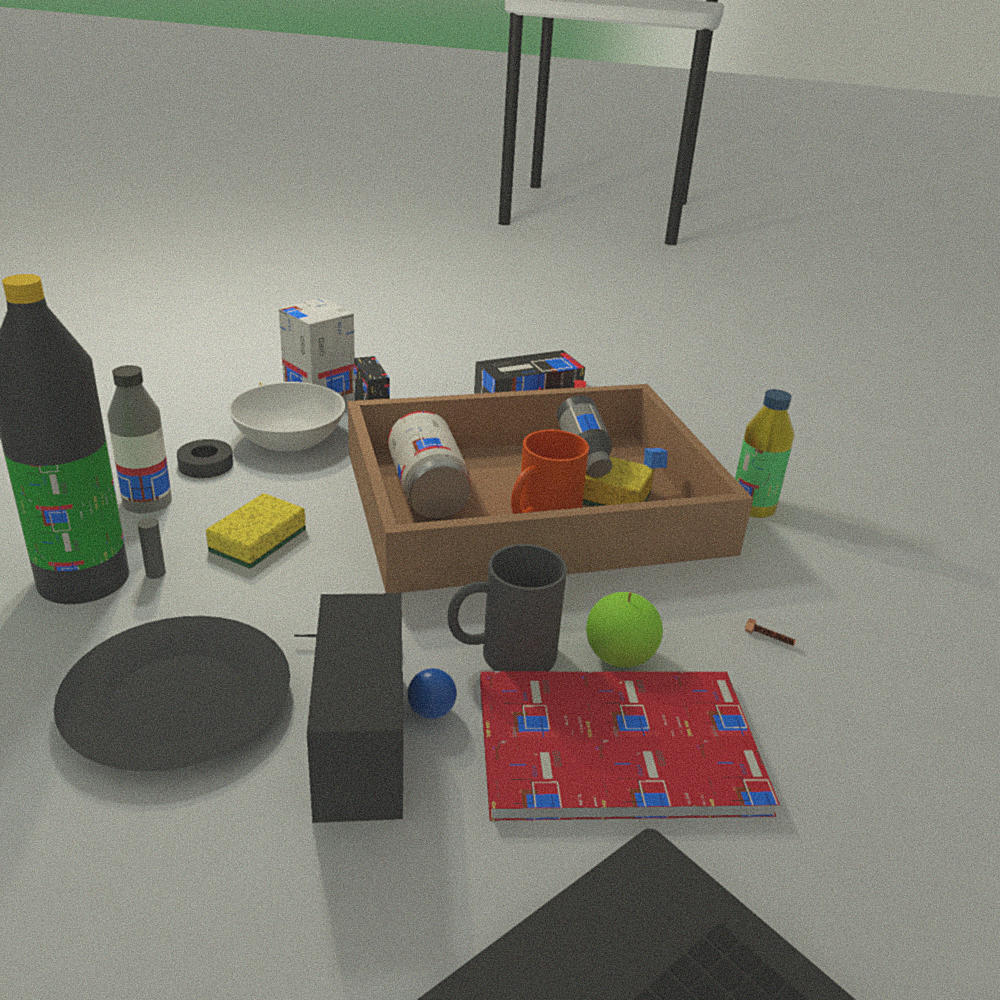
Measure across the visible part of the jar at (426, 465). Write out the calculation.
True span: about 7.4 cm
Opposite edges: (398, 475), (460, 454)
Span in pixels = sqrt((460 - 398)^2 + (475 - 454)^2) = 65 px
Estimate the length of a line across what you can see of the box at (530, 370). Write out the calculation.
True span: about 15.7 cm
Opposite edges: (475, 374), (584, 368)
Span in pixels = sqrt((584 - 475)^2 + (374 - 368)^2) = 109 px
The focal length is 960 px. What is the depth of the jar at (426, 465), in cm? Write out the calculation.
Distance from the camera = focal length * true span / span in pixels = 960 * 7.4 / 65 = 109.3 cm
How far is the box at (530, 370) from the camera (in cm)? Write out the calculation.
Distance from the camera = focal length * true span / span in pixels = 960 * 15.7 / 109 = 138.3 cm
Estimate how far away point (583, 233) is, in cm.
215.7
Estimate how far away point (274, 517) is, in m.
1.031
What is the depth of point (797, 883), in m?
0.705
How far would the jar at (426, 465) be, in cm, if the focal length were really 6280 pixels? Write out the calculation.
Distance from the camera = focal length * true span / span in pixels = 6280 * 7.4 / 65 = 715.0 cm
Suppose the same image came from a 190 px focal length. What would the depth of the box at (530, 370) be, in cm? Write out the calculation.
Distance from the camera = focal length * true span / span in pixels = 190 * 15.7 / 109 = 27.4 cm
